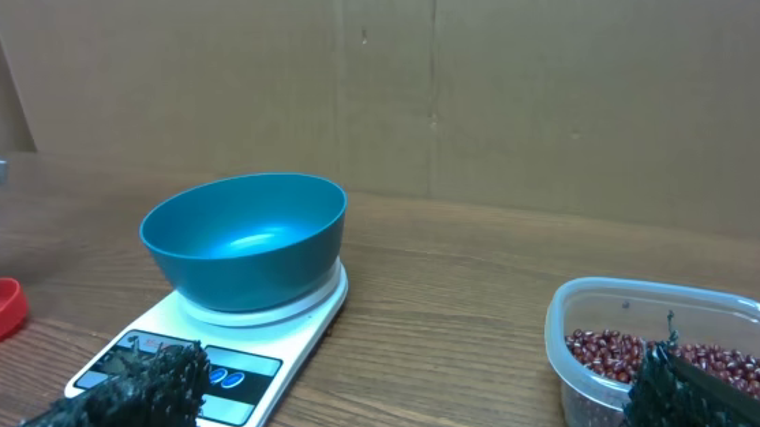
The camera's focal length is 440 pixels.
After the wrist spins the camera 180 degrees about its viewing axis, where does the light blue bowl at (243, 236) appear, right or left?
Right.
Which vertical line of a 3x3 composition grid lies closer to the white scale at (258, 344): left or right?
Left.
